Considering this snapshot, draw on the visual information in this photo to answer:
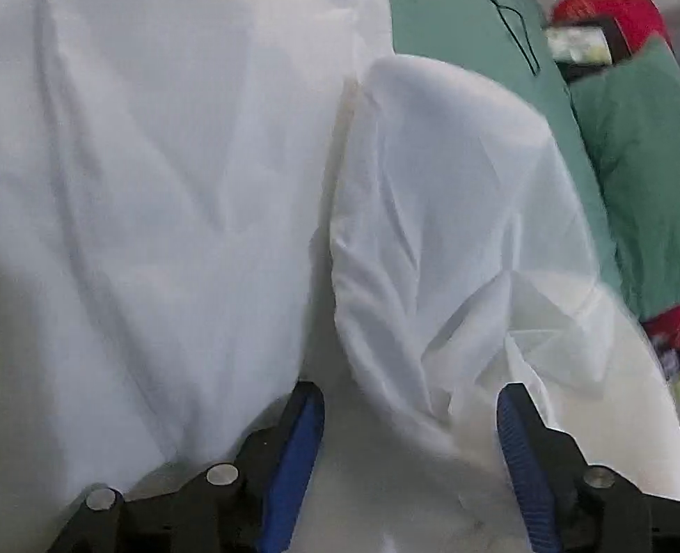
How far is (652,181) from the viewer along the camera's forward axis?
0.786m

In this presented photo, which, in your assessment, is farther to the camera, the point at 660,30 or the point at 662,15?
the point at 662,15

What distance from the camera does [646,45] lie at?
32.54 inches

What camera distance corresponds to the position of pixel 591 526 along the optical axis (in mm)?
58

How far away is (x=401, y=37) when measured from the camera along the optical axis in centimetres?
27.8

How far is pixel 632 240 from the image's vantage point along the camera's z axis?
0.821 metres

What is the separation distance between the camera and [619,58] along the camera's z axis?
0.898m

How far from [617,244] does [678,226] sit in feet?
0.532

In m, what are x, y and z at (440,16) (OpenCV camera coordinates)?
(0.088, -0.258, 0.359)

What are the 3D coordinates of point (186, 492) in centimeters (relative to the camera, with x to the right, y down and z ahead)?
(-3.2, 4.1, 7.3)

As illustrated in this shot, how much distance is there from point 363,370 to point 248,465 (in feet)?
0.147

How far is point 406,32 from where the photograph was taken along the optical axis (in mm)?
287

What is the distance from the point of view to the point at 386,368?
11.7 cm

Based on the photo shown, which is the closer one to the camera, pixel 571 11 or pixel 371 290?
pixel 371 290

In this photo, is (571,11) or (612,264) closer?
(612,264)

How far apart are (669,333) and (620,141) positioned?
0.544 m

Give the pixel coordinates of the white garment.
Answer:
(150, 118)

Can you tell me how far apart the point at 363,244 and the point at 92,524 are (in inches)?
3.85
